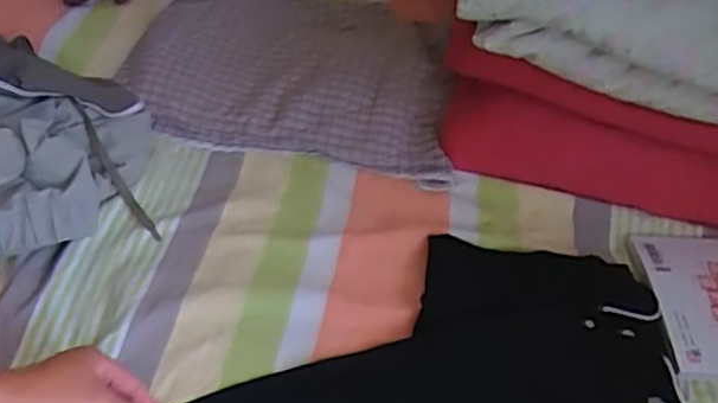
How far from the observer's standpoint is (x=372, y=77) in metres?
0.892

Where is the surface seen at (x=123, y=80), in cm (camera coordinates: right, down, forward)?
(-31.0, -16.0, 88.1)

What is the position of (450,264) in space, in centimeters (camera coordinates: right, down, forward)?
(9.4, 6.6, 73.7)

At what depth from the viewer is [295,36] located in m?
0.966

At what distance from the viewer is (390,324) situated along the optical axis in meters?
0.683

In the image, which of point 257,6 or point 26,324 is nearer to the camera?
point 26,324

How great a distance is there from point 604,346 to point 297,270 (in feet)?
1.004

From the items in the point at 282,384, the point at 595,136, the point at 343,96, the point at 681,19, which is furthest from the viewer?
the point at 343,96

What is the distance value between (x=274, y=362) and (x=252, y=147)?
291 mm

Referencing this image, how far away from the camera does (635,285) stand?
2.444ft

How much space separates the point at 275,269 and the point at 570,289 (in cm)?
29.9

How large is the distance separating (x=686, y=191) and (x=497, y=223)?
21.3 centimetres

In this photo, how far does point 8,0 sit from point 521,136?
0.785 meters

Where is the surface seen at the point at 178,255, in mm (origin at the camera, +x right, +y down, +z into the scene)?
(-193, 57, 720)

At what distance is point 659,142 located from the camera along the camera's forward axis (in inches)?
30.57

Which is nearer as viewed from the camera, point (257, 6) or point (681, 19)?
point (681, 19)

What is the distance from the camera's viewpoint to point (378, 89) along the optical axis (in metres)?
0.896

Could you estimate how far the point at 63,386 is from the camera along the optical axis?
1.490 ft

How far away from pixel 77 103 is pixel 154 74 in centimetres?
14.0

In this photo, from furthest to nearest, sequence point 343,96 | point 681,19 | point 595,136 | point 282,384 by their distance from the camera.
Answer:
point 343,96, point 595,136, point 681,19, point 282,384

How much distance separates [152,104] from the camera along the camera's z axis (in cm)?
82.7

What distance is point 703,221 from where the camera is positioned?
2.715 feet

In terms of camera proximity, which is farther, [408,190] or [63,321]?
[408,190]
